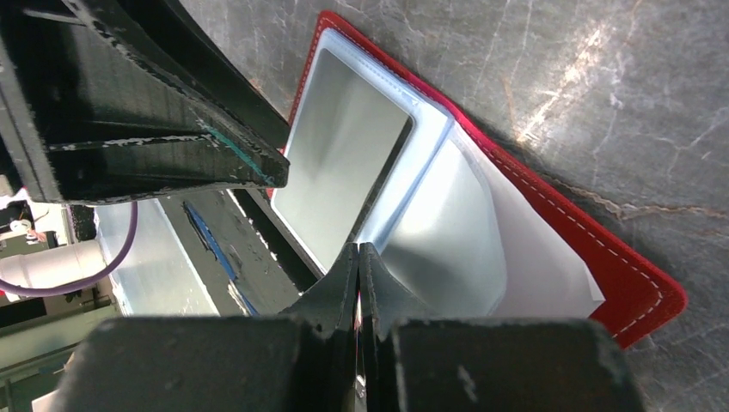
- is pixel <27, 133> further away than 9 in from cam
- Nope
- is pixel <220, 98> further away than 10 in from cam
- Nope
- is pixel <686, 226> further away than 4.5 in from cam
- Nope
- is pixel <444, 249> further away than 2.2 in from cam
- Yep
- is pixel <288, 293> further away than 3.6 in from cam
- Yep
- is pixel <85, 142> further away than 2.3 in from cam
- Yep
